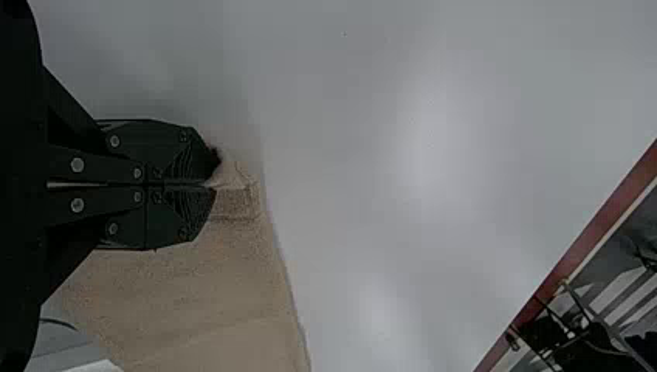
true distance pixel (653, 220) to pixel (498, 44) ... 3829 mm.
camera depth of pixel (516, 177) ... 333 mm.
which nearer pixel (543, 326) or pixel (653, 220) ... Pixel (653, 220).
d(pixel (296, 205), pixel (228, 144)) ... 76 mm.
pixel (296, 205) or pixel (228, 144) in front ... Pixel (228, 144).
depth offset pixel (605, 214) relative to pixel (498, 44) ... 2286 mm.
straight-line distance pixel (605, 214) to pixel (543, 326) ... 1517 mm.
